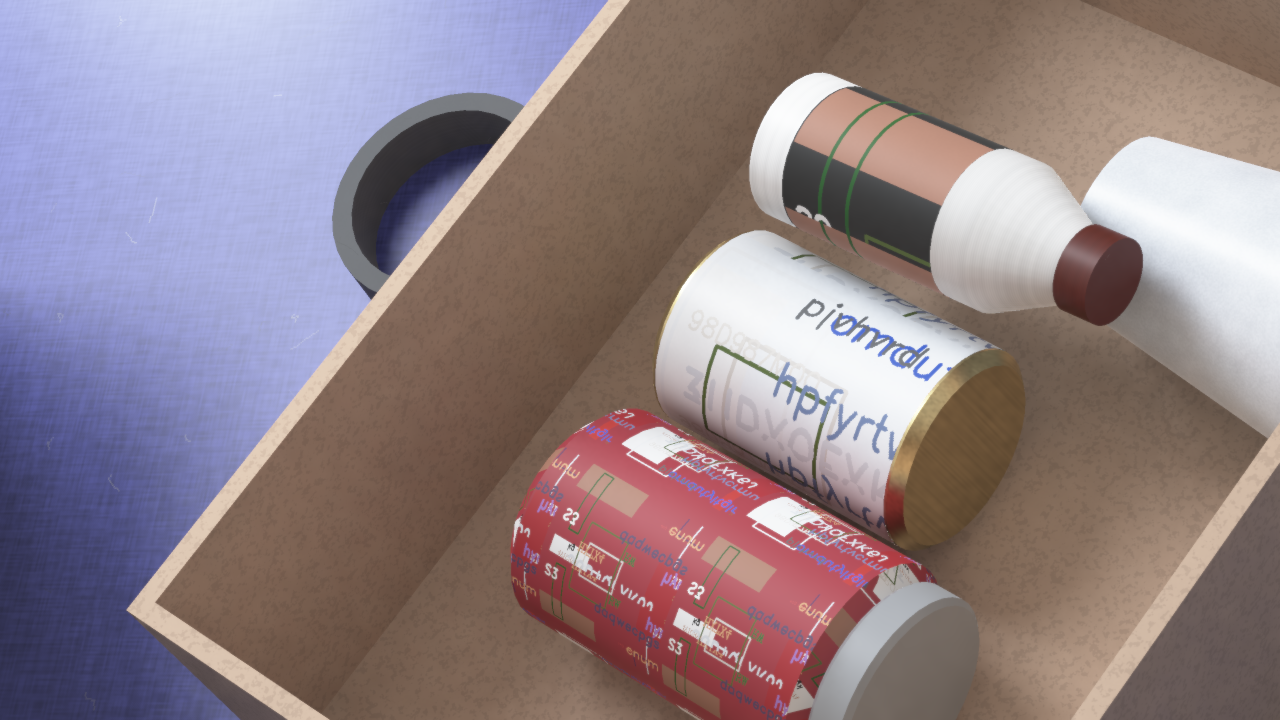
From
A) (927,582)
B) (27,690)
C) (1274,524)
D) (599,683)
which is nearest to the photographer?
(1274,524)

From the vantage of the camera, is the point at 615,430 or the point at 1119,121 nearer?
the point at 615,430

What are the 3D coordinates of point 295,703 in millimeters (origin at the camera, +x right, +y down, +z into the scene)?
(-108, 108, 1057)

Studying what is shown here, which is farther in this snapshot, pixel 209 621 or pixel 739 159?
pixel 739 159

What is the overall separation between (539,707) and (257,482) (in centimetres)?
13.4

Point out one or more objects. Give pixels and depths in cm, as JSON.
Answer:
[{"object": "bottle", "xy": [936, 204], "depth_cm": 108.4}, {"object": "jar", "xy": [731, 585], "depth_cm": 107.0}]

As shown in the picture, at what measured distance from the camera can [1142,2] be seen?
1205 millimetres

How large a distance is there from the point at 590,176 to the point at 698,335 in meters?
0.081

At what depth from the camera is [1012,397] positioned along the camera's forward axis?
112.4 cm

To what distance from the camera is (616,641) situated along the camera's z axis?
1100 mm

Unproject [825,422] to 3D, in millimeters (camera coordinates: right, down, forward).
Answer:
(61, 21, 1104)

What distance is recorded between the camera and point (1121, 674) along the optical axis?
97.1 centimetres

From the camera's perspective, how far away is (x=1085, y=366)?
1161mm

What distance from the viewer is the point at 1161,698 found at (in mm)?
995

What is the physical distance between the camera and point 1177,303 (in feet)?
3.543

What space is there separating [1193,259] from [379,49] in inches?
15.59

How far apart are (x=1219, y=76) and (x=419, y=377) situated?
30.7 cm

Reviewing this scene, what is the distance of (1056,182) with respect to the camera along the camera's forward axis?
1.087 meters
